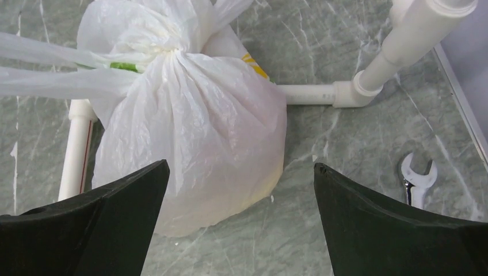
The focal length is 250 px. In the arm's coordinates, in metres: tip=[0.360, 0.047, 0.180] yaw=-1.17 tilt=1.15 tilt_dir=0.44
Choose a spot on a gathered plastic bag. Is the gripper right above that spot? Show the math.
Gathered plastic bag: at (201, 115)
Going straight down, the gripper lands at: (252, 182)
Gap right in the image ~ -0.035 m
Gap up in the image ~ 0.046 m
Image right, in the arm's axes = (cos(yaw), sin(yaw)) = (cos(-1.17), sin(-1.17)) = (0.390, -0.921)
Image up, in the arm's axes = (-sin(yaw), cos(yaw)) = (0.921, 0.390)
Move = gap right * image right + gap up * image up = -0.035 * (0.390, -0.921) + 0.046 * (0.921, 0.390) = (0.029, 0.050) m
Goal = tip + move = (0.360, 0.047) + (0.029, 0.050) = (0.389, 0.097) m
Distance to move = sqrt(0.029**2 + 0.050**2) = 0.058 m
Lined up (within 0.02 m)? 0.058 >= 0.02, so no
